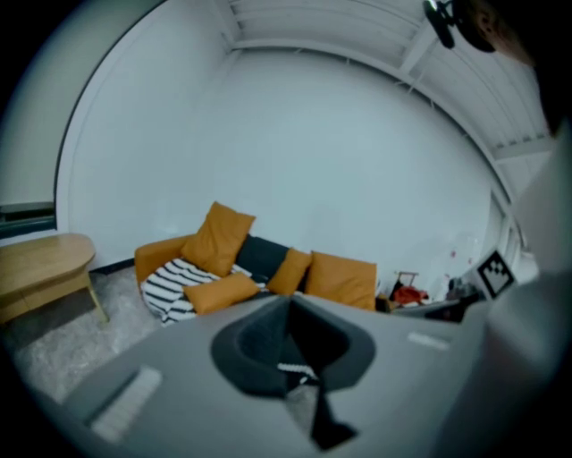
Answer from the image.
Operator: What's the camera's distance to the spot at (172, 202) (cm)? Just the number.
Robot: 113.0
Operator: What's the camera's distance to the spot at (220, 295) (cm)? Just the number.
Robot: 54.9
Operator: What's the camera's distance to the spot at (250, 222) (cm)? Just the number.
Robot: 102.2
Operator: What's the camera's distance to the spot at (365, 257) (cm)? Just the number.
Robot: 100.4
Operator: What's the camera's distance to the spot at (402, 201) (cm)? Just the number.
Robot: 92.2
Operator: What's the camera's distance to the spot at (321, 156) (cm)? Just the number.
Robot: 96.7
